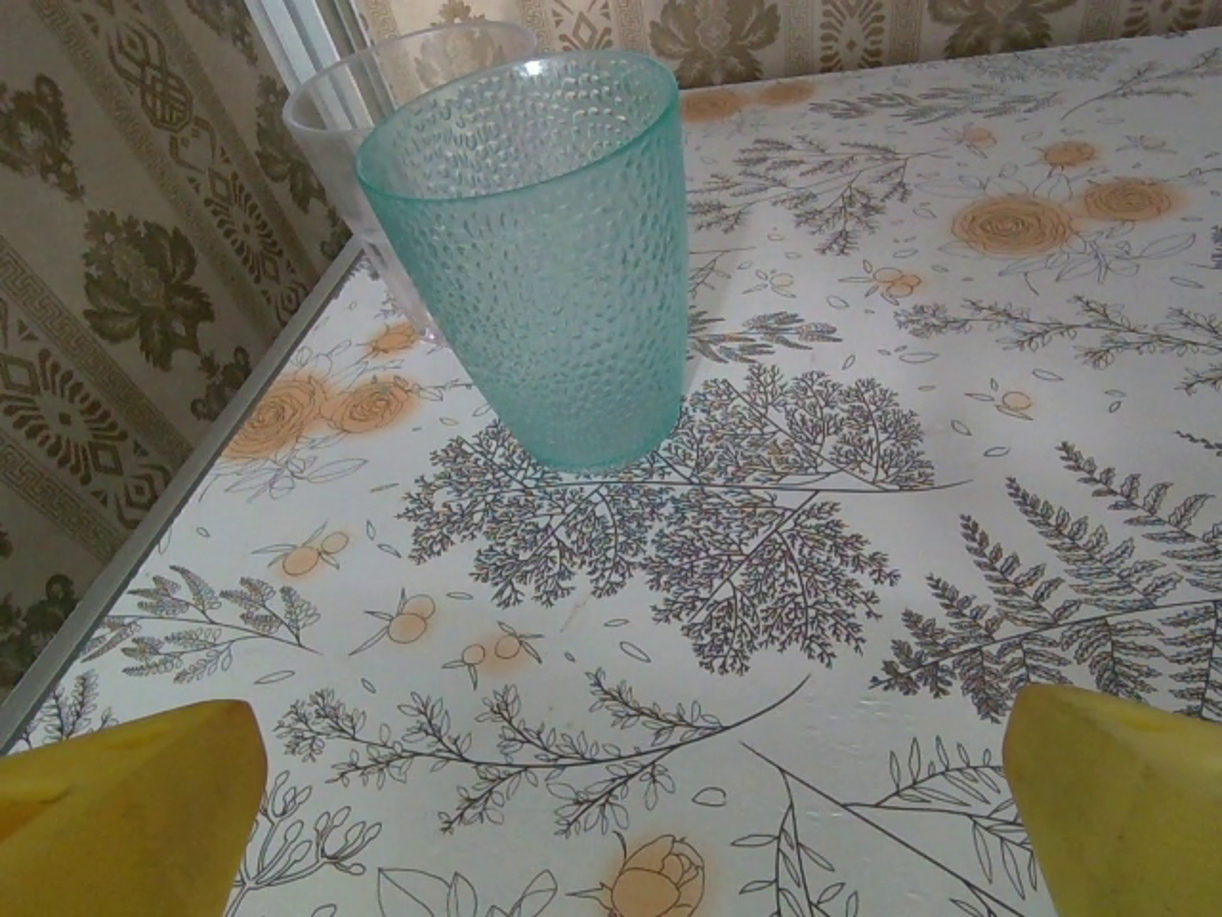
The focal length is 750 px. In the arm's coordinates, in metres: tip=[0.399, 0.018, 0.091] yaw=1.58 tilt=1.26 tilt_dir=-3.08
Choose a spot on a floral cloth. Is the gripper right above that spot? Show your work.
Floral cloth: pixel (707, 679)
Going straight down, the gripper lands at: (696, 901)
Gap right in the image ≈ 0.006 m
Gap up in the image ≈ 0.046 m
Image right, in the arm's axes = (cos(yaw), sin(yaw)) = (cos(1.58), sin(1.58)) = (-0.009, 1.000)
Image up, in the arm's axes = (-sin(yaw), cos(yaw)) = (-1.000, -0.009)
Move = gap right · image right + gap up · image up = 0.006 · (-0.009, 1.000) + 0.046 · (-1.000, -0.009) = (-0.046, 0.006) m
Target = tip + move = (0.399, 0.018) + (-0.046, 0.006) = (0.353, 0.024) m
Length of the move = √((-0.046)² + 0.006²) = 0.046 m
Lined up (within 0.02 m)? 0.046 ≥ 0.02, so no
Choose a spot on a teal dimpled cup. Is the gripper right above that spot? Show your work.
Teal dimpled cup: pixel (583, 230)
Going straight down, the gripper lands at: (696, 901)
Gap right in the image ≈ -0.006 m
Gap up in the image ≈ 0.102 m
Image right, in the arm's axes = (cos(yaw), sin(yaw)) = (cos(1.58), sin(1.58)) = (-0.009, 1.000)
Image up, in the arm's axes = (-sin(yaw), cos(yaw)) = (-1.000, -0.009)
Move = gap right · image right + gap up · image up = -0.006 · (-0.009, 1.000) + 0.102 · (-1.000, -0.009) = (-0.102, -0.007) m
Target = tip + move = (0.399, 0.018) + (-0.102, -0.007) = (0.297, 0.011) m
Length of the move = √((-0.102)² + (-0.007)²) = 0.102 m
Lined up (within 0.02 m)? 0.102 ≥ 0.02, so no
